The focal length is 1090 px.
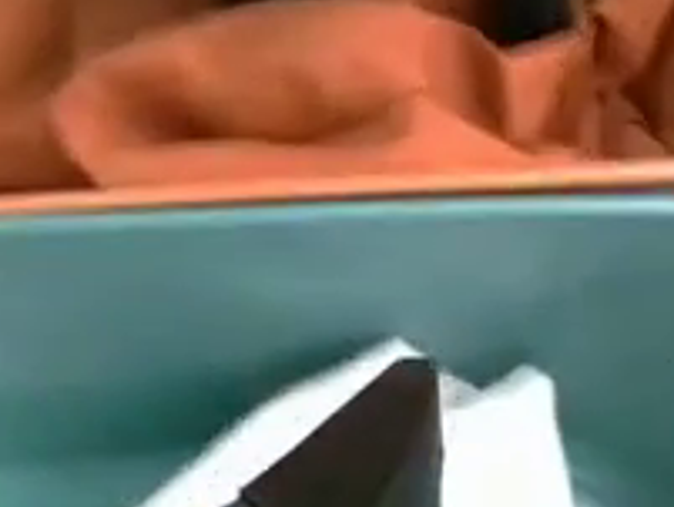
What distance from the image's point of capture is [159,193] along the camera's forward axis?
18.5 centimetres

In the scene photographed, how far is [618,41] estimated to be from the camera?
242mm

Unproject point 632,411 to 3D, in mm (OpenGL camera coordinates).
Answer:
(65, -35, -235)

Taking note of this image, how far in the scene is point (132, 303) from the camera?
8.43 inches

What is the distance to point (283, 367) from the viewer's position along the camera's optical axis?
23.4 cm

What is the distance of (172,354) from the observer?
0.761ft

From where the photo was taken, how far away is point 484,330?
0.218 metres

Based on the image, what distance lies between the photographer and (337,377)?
219 millimetres

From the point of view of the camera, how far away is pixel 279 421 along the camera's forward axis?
218 mm

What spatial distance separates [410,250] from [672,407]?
7.4cm

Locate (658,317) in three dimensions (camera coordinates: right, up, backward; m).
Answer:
(0.063, -0.012, -0.205)

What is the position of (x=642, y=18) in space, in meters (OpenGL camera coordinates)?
(0.069, 0.053, -0.239)

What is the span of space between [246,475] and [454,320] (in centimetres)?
5.0

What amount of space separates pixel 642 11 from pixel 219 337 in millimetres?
117

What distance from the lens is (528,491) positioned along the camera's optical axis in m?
0.215

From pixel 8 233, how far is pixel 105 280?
0.073ft

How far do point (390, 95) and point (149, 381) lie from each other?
0.270ft

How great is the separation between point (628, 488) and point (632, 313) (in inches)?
2.73
